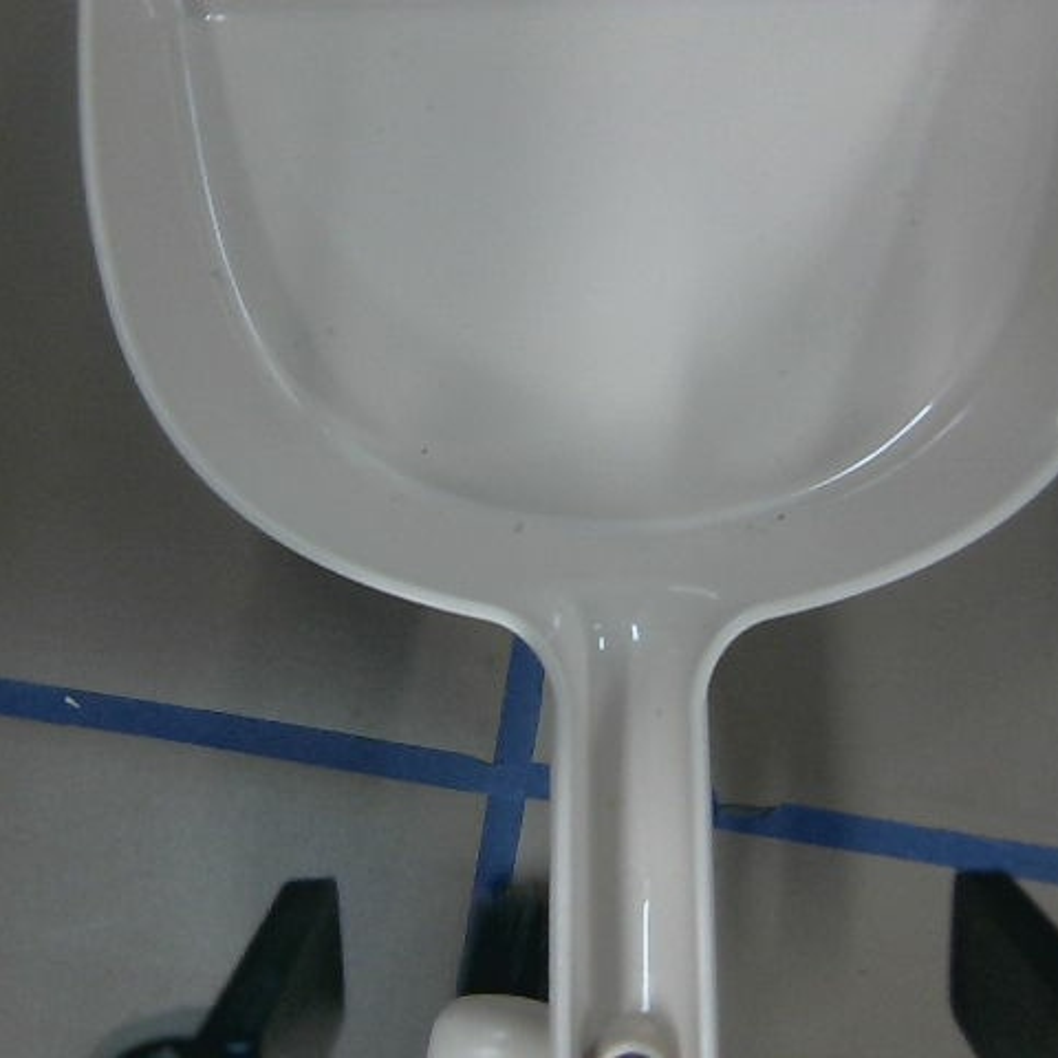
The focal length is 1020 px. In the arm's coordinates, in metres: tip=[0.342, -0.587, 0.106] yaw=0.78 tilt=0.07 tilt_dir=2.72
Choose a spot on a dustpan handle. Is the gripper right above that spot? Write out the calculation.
Dustpan handle: at (631, 882)
Spot straight below the gripper: (636, 833)
Offset right in the picture ≈ -0.001 m
Offset up in the picture ≈ -0.009 m
Picture right, in the arm's axes = (cos(yaw), sin(yaw)) = (cos(0.78), sin(0.78)) = (0.711, 0.703)
Picture up, in the arm's axes = (-sin(yaw), cos(yaw)) = (-0.703, 0.711)
Move = offset right * picture right + offset up * picture up = -0.001 * (0.711, 0.703) + (-0.009) * (-0.703, 0.711) = (0.006, -0.007) m
Goal = tip + move = (0.342, -0.587) + (0.006, -0.007) = (0.348, -0.594) m
Length of the move = sqrt(0.006^2 + (-0.007)^2) = 0.009 m
Lined up (within 0.02 m)? 0.009 < 0.02, so yes
